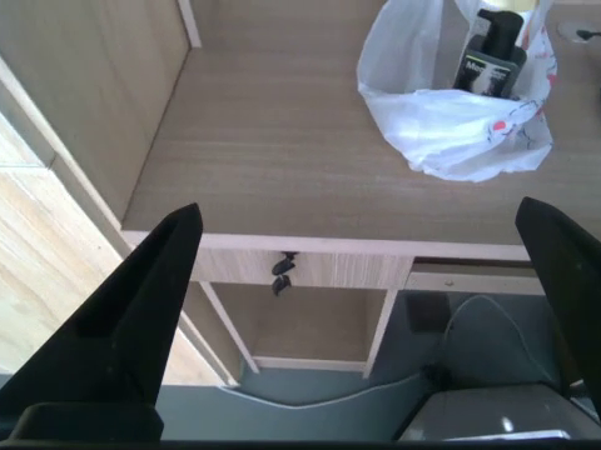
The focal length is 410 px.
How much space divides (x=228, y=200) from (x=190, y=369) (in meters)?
0.56

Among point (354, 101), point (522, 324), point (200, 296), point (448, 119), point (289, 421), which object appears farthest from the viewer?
point (522, 324)

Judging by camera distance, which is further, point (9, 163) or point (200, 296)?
point (200, 296)

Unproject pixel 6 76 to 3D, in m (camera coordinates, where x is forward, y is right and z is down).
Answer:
(0.292, -0.201, -0.102)

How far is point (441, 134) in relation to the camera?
426 millimetres

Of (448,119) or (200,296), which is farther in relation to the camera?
(200,296)

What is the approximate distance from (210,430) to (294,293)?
1.275 feet

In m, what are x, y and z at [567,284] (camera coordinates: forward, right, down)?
(0.102, 0.070, 0.016)

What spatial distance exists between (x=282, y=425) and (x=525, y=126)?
85.2 centimetres

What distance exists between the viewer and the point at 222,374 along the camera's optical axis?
0.93m

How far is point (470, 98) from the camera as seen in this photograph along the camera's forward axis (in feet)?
1.32

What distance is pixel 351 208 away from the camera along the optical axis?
1.481 feet

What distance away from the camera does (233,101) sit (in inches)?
22.03

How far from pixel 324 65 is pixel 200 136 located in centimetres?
21.7

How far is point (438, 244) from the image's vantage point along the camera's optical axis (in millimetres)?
422

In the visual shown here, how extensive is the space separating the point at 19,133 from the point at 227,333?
0.64 metres

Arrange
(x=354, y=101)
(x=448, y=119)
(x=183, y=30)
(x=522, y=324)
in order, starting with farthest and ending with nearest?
(x=522, y=324)
(x=183, y=30)
(x=354, y=101)
(x=448, y=119)

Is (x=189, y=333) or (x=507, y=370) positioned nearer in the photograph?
(x=189, y=333)

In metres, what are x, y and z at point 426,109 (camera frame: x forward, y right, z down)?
(0.420, 0.132, -0.119)

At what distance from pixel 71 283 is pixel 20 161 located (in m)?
0.24

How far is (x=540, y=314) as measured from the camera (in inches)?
43.31

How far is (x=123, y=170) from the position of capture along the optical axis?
0.45m

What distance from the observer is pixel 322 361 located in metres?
0.97
